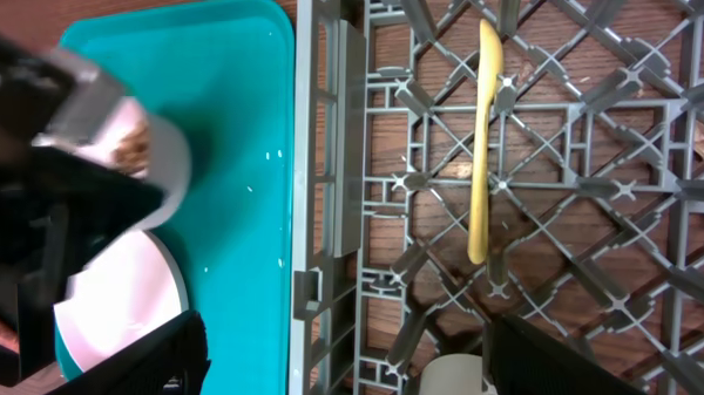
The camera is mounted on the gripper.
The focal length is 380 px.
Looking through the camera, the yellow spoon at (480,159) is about 24.7 centimeters away.
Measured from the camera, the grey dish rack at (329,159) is 25.2 centimeters away.
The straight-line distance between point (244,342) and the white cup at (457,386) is 21.2 centimeters.
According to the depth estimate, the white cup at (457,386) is 22.8 centimeters from the camera.
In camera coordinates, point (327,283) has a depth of 25.1 centimeters.
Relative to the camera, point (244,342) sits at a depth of 36.0 centimeters.
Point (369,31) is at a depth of 28.6 centimeters.
